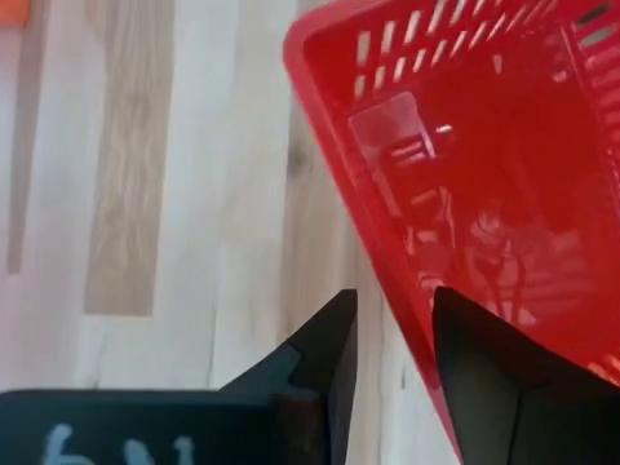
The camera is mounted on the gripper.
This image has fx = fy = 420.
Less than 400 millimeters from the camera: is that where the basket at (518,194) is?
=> yes
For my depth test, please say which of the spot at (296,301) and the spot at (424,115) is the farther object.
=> the spot at (296,301)
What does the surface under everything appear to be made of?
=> It looks like wood, or a wood-patterned material, in light and brown strips.
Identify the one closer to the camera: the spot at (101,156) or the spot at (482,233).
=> the spot at (482,233)
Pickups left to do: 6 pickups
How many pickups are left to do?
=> There are 6 pickups left to do.
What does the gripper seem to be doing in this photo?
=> It seems to be lining up its jaws around the rim of a red basket, perhaps to grip or move it.
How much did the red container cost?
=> I can't tell its price from the photo.
